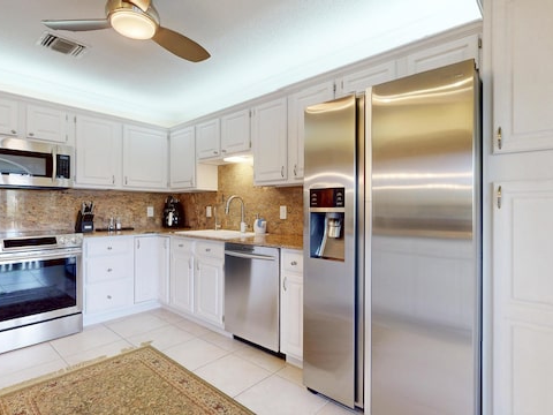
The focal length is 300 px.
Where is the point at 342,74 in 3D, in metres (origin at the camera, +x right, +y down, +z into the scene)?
(0.51, -1.02, 2.33)

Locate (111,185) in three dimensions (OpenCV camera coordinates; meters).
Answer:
(-1.94, -0.26, 3.60)

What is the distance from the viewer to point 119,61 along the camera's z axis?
2949 mm

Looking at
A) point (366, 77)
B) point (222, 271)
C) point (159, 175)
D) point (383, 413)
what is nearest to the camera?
point (383, 413)

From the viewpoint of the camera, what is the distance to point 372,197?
1.71m

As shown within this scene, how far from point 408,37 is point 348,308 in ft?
6.91

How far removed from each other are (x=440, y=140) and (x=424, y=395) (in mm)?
1271

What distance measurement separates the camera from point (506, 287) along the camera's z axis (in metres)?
1.49

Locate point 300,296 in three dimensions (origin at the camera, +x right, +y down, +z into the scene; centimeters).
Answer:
(18, 67, 228)

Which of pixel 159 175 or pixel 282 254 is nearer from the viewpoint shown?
pixel 282 254

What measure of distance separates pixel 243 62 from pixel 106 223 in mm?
2579

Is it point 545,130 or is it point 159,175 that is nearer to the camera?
point 545,130

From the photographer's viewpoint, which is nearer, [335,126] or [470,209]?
[470,209]

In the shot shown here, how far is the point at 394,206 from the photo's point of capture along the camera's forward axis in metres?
1.62

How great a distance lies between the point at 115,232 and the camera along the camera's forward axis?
3506mm

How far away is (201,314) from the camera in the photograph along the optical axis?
3109 mm

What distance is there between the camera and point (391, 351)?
163cm

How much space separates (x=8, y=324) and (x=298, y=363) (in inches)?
98.3

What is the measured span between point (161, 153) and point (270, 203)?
5.72 ft

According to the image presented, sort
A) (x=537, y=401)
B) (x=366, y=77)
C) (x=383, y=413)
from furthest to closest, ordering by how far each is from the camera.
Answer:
1. (x=366, y=77)
2. (x=383, y=413)
3. (x=537, y=401)

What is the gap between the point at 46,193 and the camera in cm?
343

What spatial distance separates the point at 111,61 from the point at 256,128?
153cm

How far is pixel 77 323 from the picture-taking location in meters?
3.03
